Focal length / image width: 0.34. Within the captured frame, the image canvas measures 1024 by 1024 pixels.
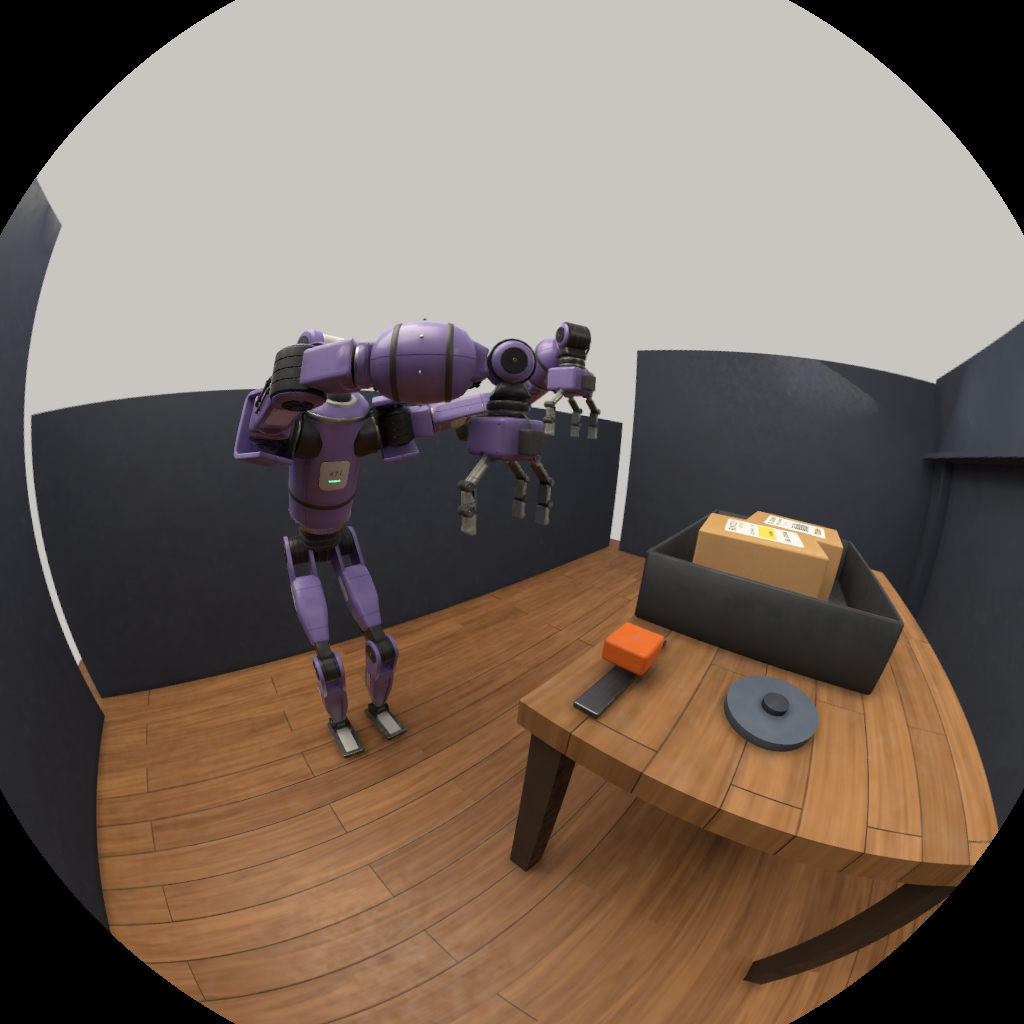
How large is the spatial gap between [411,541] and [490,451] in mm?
1671

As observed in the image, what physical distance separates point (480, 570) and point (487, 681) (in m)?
0.982

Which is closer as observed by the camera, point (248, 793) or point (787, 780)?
point (787, 780)

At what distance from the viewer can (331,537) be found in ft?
3.565

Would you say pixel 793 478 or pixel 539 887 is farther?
pixel 793 478

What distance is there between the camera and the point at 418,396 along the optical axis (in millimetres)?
454

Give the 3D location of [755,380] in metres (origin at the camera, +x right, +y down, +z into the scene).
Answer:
(2.209, -1.193, 2.494)

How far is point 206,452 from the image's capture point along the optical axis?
1114 mm

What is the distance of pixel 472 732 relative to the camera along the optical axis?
4.197 feet

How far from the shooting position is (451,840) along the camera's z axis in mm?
763

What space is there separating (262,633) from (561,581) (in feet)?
7.436

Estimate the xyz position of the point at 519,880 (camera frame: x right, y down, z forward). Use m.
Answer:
(0.022, 1.099, 0.630)

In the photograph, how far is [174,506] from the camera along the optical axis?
1.034m

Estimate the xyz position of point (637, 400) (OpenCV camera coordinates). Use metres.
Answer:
(1.313, -1.166, 3.387)

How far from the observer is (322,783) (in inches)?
34.64

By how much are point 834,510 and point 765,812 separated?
310.6cm

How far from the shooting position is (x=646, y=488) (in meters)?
3.462

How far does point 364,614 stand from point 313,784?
0.724m

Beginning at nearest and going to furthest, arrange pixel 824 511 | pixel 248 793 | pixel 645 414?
pixel 248 793, pixel 824 511, pixel 645 414

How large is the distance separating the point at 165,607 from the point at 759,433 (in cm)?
430.5

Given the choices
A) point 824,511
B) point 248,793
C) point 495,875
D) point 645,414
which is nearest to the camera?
point 495,875

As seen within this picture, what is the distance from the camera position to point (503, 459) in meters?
0.495

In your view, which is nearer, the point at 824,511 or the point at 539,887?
the point at 539,887
